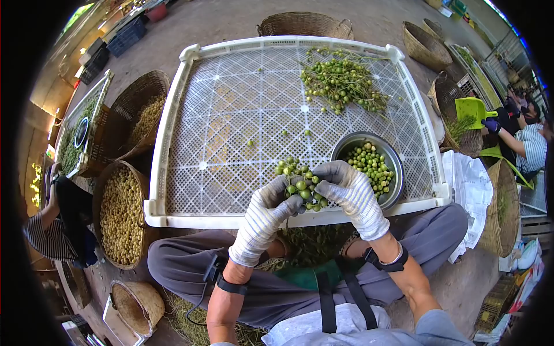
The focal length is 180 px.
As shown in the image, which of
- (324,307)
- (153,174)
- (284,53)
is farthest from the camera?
(284,53)

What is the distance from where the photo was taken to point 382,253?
28.1 cm

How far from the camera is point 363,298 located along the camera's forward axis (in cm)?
33.8

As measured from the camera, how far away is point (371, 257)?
0.34 meters

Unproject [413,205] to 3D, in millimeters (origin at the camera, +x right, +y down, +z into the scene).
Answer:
(313, 63, 361)

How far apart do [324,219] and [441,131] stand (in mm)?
780

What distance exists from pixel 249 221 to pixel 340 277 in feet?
1.36

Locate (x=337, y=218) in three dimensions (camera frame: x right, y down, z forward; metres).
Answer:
(0.101, 0.079, 0.349)

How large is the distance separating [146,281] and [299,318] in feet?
2.93

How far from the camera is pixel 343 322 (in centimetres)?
27.5

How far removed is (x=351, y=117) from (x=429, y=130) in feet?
0.88

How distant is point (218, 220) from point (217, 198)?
0.07 metres

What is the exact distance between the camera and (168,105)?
0.40 m

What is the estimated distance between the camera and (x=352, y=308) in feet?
1.01

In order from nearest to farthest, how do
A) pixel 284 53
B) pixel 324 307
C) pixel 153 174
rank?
pixel 324 307, pixel 153 174, pixel 284 53

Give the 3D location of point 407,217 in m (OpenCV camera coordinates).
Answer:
(0.573, 0.179, 0.700)

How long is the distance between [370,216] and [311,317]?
26.4 centimetres

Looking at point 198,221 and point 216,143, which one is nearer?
point 198,221

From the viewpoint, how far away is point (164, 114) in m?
0.39

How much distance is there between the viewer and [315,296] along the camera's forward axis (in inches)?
14.30

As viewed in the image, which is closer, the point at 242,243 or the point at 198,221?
the point at 242,243

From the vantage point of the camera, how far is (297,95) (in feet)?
1.50

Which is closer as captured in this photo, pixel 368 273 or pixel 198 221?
pixel 198 221
